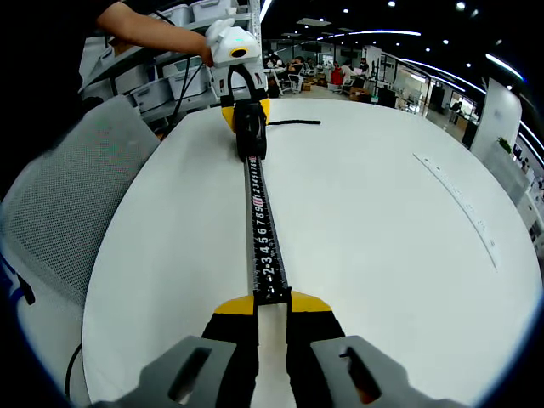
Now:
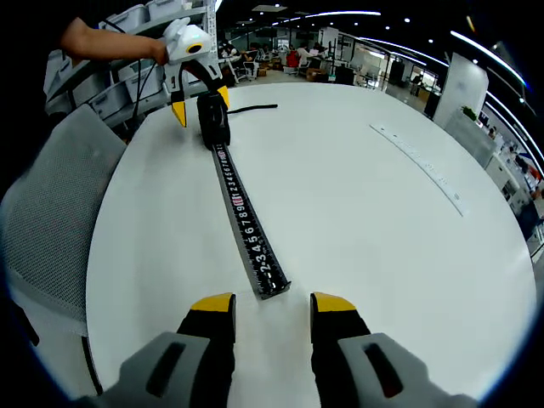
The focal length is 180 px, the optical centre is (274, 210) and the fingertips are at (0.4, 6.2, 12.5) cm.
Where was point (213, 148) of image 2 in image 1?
[246, 159]
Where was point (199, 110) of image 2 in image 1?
[235, 117]
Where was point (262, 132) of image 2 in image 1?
[301, 147]
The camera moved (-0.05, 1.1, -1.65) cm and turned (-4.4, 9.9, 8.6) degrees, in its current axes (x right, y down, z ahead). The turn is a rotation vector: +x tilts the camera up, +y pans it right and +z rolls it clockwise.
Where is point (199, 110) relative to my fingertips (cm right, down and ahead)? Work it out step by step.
In image 1: (235, 117)
Lens distortion: too large to triangulate
Depth ≈ 22.8 cm
Right of the camera ≈ -11.6 cm
Down from the camera ≈ -15.5 cm
Offset = (right, down, depth) - fingertips = (-11.6, -15.5, 22.8) - (0.4, 6.2, 12.5) = (-12.0, -21.7, 10.3) cm
Between the fingers? no
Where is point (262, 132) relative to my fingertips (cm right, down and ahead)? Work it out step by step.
In image 1: (301, 147)
Lens distortion: small
Without the rotation = (301, 147) rotated by (4.4, -9.9, -8.6) degrees = (259, 130)
Parallax in x = 259 - 262 = -3 px, too small to triangulate
Depth ≈ 29.9 cm
Right of the camera ≈ -2.2 cm
Down from the camera ≈ -14.0 cm
Offset = (right, down, depth) - fingertips = (-2.2, -14.0, 29.9) - (0.4, 6.2, 12.5) = (-2.6, -20.2, 17.4) cm
Between the fingers? no
